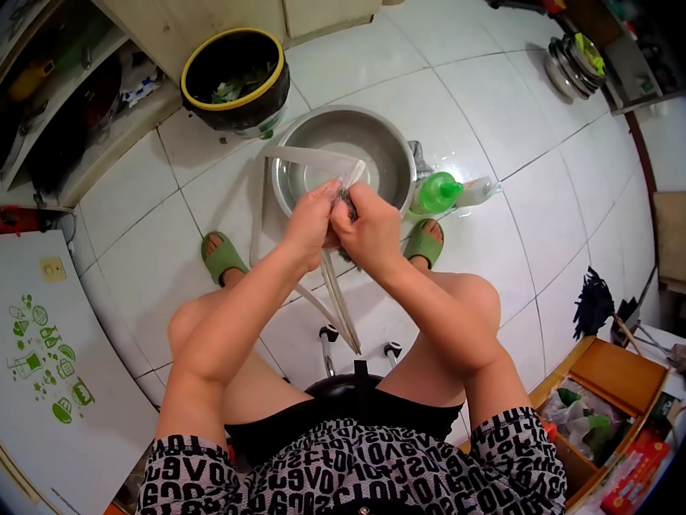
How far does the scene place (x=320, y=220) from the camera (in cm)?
30.9

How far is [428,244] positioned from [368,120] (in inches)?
15.55

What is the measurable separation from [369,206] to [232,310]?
0.201 metres

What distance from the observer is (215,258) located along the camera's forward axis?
0.729 m

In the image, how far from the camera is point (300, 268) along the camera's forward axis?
0.316 meters

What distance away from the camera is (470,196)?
2.088 ft

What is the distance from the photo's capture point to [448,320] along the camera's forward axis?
310 millimetres

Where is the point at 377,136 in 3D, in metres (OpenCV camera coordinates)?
(0.105, -0.345, 0.699)

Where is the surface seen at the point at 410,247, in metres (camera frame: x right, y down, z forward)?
(0.206, -0.030, 0.783)

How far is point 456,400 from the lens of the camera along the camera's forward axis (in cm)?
38.4

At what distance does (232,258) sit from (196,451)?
627mm

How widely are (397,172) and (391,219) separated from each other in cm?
49.8

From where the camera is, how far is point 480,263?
854 millimetres

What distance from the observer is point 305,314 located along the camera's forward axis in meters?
0.790

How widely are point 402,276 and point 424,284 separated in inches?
1.23

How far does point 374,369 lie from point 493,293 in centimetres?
56.4

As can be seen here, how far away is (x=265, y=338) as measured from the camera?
2.588 feet

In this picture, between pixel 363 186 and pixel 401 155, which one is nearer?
pixel 363 186

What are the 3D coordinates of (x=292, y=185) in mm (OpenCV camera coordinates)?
(-143, -208, 733)
